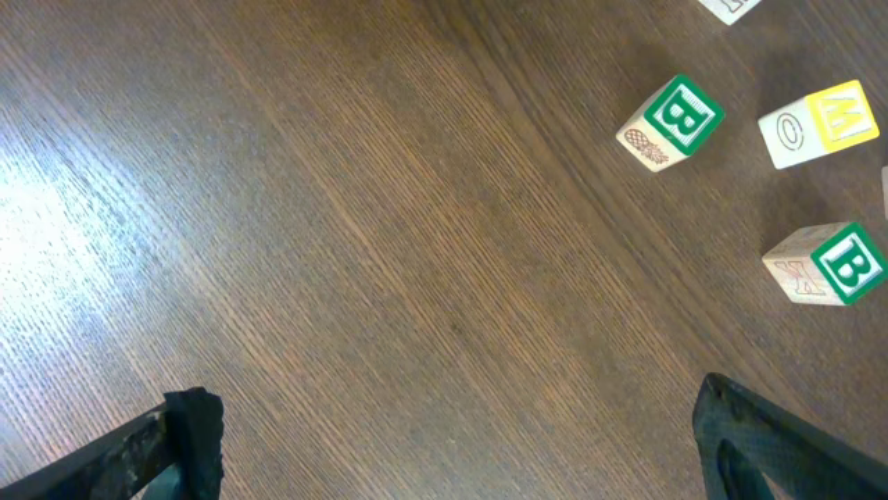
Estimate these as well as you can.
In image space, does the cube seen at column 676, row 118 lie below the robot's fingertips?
no
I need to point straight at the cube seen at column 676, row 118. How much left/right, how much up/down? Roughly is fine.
11 cm to the right / 4 cm up
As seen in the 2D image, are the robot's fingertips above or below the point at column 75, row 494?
above
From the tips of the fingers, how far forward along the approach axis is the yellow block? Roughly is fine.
15 cm
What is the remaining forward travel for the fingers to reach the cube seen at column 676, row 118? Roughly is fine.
15 cm
